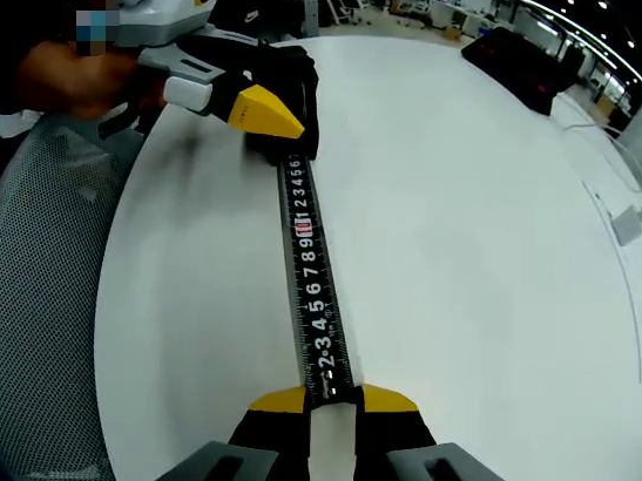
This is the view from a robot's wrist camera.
**Width across the tape measure, please.**
About 0.022 m.

**Could you estimate how far the tape measure is from the camera?**
About 0.116 m.

